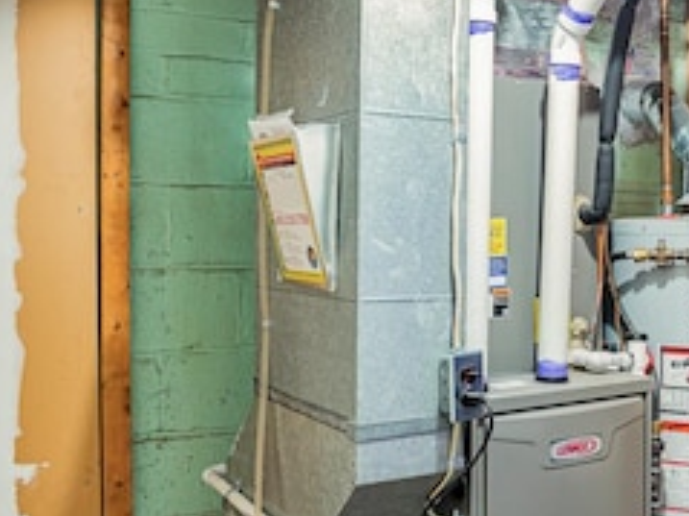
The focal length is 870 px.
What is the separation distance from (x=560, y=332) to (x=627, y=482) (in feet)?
1.27

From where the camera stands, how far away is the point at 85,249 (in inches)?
97.4

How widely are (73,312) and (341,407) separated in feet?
3.15

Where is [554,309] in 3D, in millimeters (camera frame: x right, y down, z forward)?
(512, 124, 2037)

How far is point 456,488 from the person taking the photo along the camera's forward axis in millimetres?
1930

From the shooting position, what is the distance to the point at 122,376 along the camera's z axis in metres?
2.50

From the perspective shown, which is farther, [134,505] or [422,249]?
[134,505]

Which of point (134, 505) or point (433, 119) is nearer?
point (433, 119)

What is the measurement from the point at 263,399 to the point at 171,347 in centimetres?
55

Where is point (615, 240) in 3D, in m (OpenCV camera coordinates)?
(0.75, -0.05, 2.30)

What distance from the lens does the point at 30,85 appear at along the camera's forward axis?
7.97 feet

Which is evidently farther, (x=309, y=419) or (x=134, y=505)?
(x=134, y=505)

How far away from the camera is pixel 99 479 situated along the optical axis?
2.50 meters

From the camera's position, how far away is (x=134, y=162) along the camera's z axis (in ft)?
8.26

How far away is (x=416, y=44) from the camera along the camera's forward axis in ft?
5.93

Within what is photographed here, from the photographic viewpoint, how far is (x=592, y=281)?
2275 millimetres

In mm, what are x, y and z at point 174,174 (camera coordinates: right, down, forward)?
(-455, -238, 2548)

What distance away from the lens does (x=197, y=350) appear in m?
2.57

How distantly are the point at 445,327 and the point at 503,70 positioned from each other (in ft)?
2.69

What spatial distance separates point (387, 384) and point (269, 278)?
22.0 inches

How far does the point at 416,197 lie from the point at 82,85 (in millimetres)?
1114
